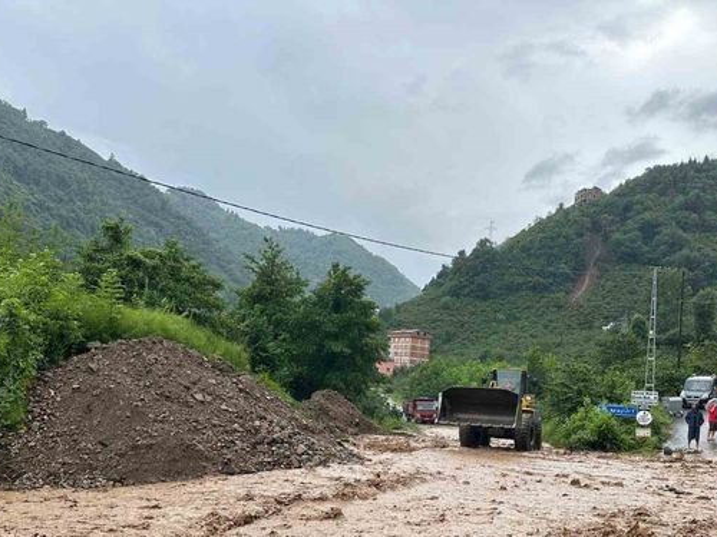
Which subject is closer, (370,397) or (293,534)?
(293,534)

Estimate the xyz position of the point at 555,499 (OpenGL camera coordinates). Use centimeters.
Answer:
(307, -359, -1264)

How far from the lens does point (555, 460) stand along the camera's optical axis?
68.3ft

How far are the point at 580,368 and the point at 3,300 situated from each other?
2466cm

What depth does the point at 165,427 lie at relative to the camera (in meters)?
14.0

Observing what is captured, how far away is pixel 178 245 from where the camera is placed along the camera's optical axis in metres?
34.3

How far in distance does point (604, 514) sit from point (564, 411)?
22183mm

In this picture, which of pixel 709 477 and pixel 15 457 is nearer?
pixel 15 457

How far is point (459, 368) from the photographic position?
239ft

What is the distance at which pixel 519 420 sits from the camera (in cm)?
2243

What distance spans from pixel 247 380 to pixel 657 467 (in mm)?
10388

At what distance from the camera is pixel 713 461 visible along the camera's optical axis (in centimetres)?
2239

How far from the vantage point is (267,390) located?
1932cm

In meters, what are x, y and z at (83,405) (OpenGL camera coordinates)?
(-4.72, -2.37, -14.12)

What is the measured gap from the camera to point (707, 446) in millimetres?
27953

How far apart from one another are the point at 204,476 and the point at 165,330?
626 centimetres

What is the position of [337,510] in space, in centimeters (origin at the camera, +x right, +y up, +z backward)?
(-26, -306, -1032)

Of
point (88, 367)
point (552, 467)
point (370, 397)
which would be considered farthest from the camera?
point (370, 397)

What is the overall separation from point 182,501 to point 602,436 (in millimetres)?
19484

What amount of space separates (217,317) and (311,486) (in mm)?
20027

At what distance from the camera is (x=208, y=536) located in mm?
8432

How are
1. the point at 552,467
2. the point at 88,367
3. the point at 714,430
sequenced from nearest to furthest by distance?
the point at 88,367, the point at 552,467, the point at 714,430

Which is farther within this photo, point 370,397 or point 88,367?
point 370,397
